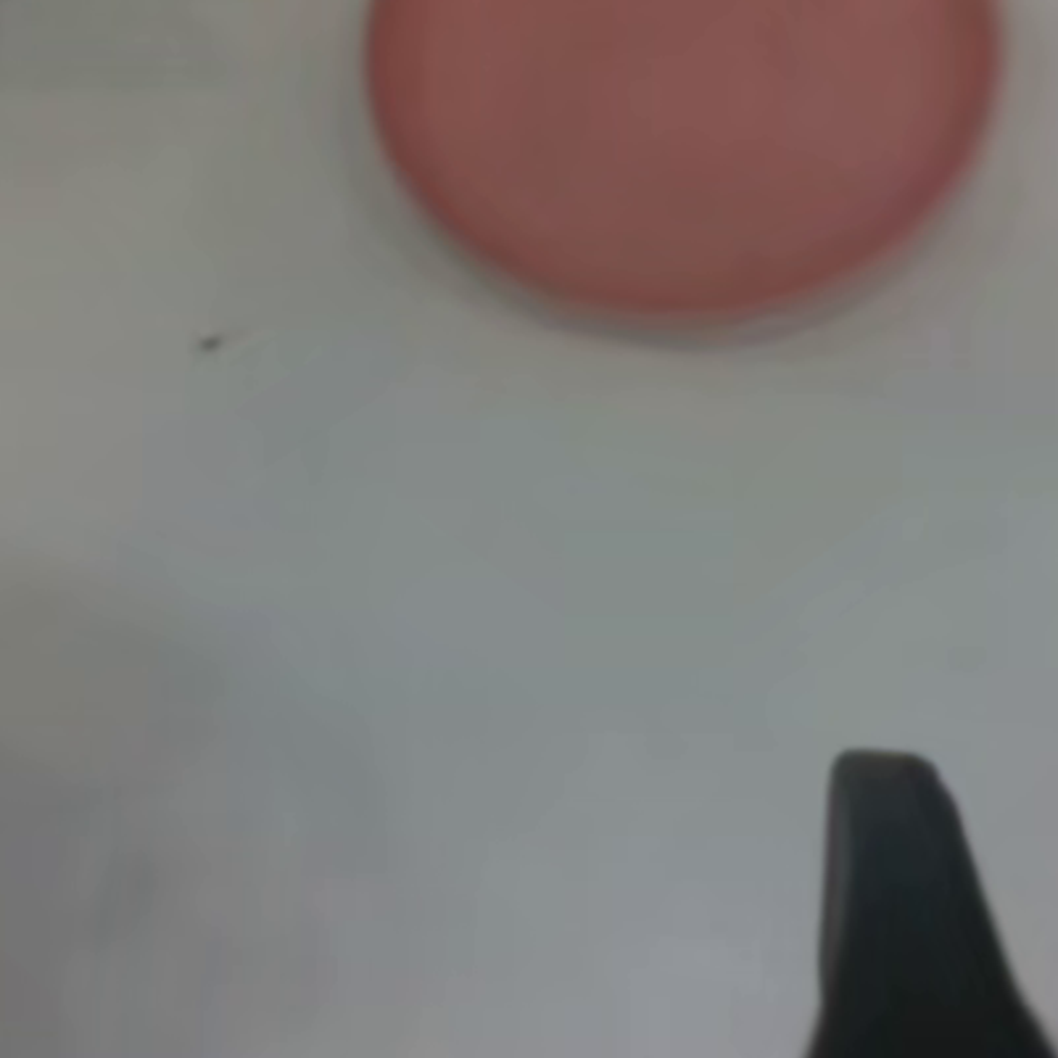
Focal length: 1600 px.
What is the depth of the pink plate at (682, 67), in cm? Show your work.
Actual size ≈ 19.8 cm
Edge pixels: (368, 72), (998, 72)
Size in the image = 998 − 368 = 630 px
Distance from the camera = focal length × actual size ÷ size in the image = 1600 × 19.8 ÷ 630 = 50.3 cm
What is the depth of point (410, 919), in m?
0.436
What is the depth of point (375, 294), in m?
0.505
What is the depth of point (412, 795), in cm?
44.7
